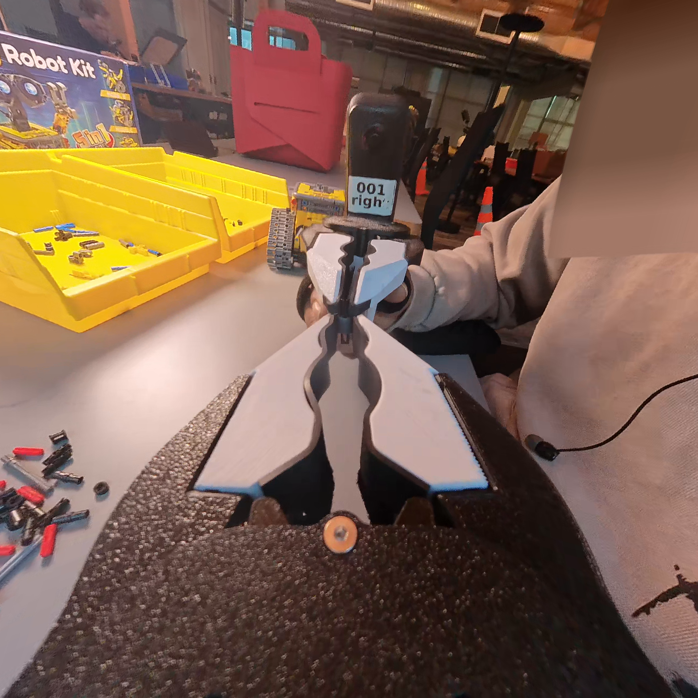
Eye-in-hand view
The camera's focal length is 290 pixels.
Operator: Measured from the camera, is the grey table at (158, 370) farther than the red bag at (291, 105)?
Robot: Nope
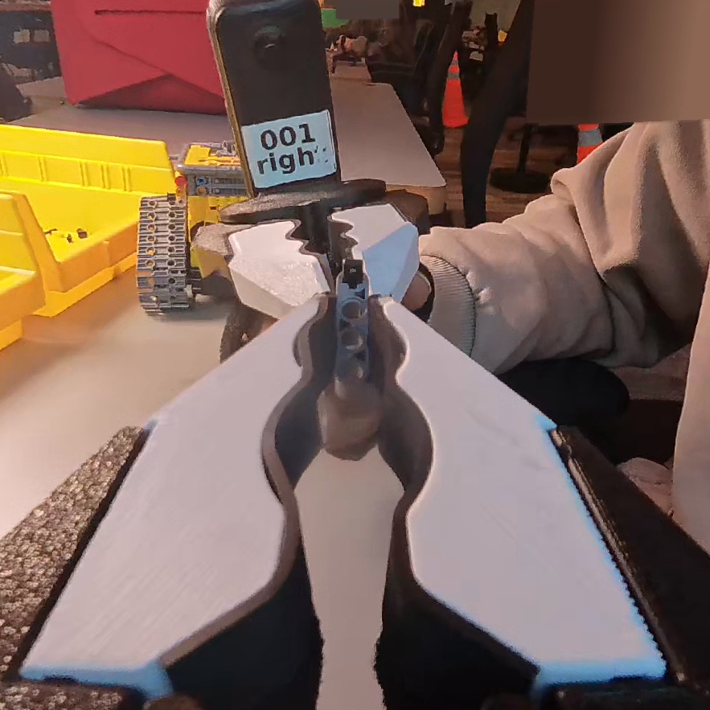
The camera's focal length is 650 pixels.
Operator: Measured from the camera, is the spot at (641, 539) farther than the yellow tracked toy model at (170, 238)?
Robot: Nope
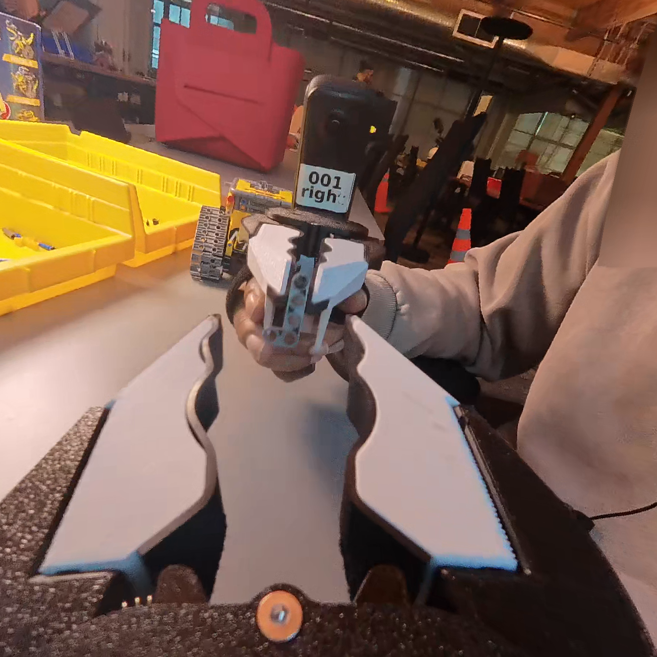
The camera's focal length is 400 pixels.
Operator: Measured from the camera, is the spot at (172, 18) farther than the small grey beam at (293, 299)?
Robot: Yep
